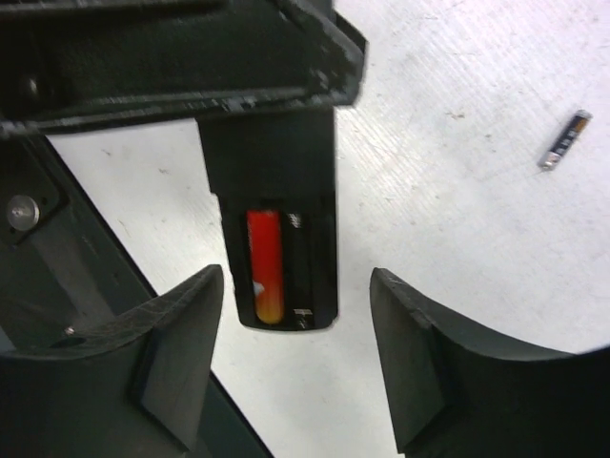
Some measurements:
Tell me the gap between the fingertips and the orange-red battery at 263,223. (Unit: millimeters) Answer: 43 millimeters
